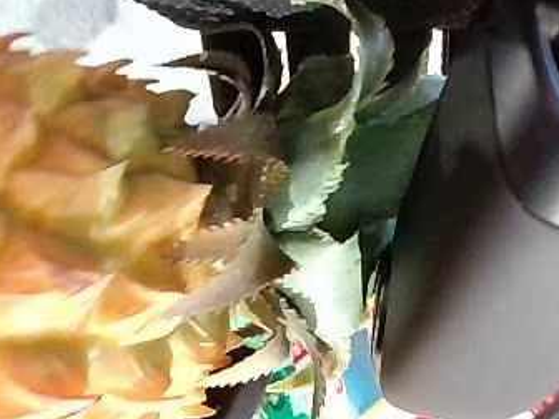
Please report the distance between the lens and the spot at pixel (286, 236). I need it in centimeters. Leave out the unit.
8.4
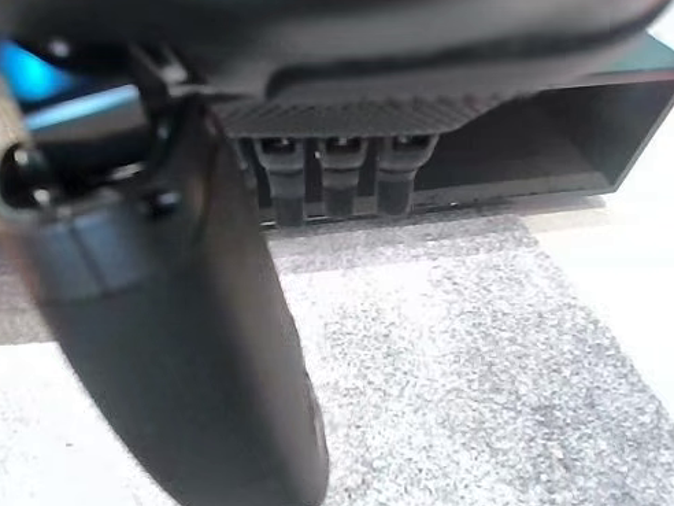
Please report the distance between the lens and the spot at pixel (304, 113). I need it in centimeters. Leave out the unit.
7.4
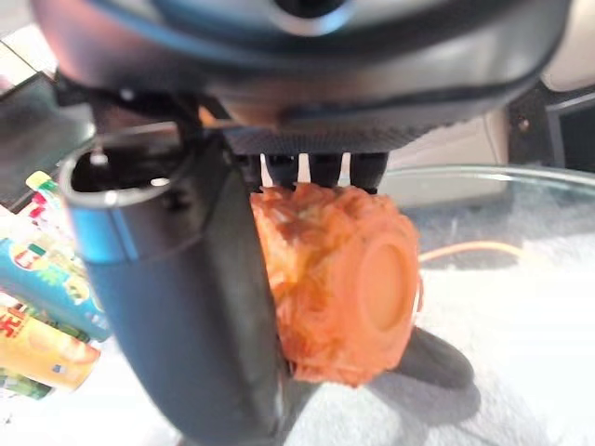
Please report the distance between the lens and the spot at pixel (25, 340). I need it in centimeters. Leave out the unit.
34.4
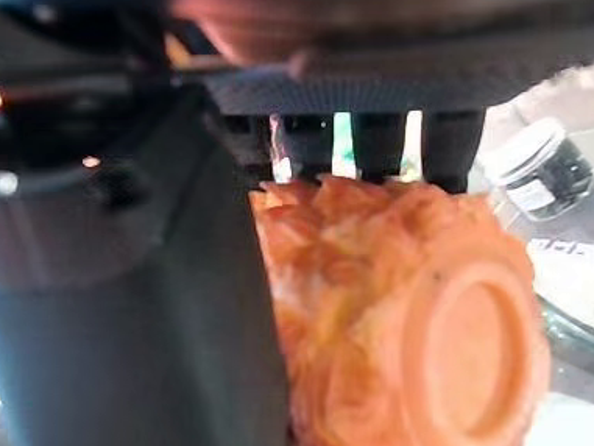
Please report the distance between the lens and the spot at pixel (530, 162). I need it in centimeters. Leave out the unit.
35.3
